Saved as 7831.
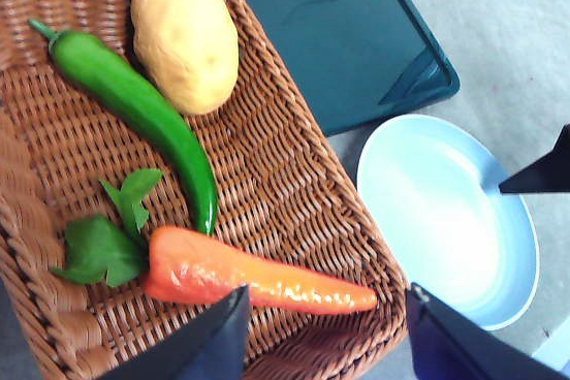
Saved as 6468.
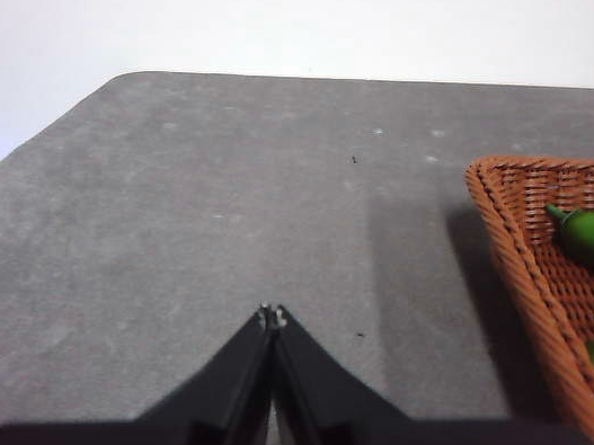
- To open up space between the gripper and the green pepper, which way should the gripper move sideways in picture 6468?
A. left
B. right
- A
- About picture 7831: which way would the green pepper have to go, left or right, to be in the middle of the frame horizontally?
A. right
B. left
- A
